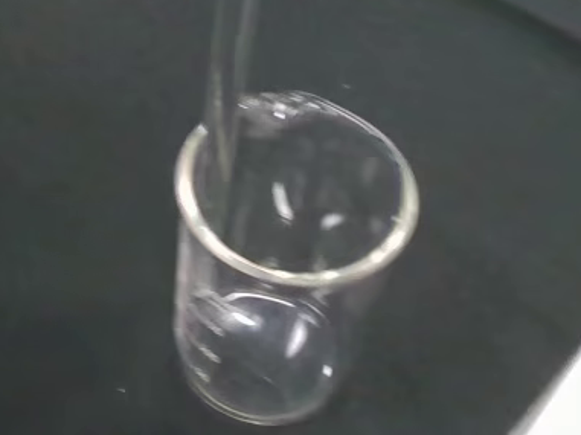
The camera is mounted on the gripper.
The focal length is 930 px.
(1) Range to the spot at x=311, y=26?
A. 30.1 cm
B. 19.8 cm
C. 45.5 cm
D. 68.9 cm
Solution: C
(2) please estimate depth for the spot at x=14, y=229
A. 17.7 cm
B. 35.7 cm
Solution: B
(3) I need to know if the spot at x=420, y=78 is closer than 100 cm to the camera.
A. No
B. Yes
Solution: B
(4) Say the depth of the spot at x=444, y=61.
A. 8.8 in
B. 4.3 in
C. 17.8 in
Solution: C
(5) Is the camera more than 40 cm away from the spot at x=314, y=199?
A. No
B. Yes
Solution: A
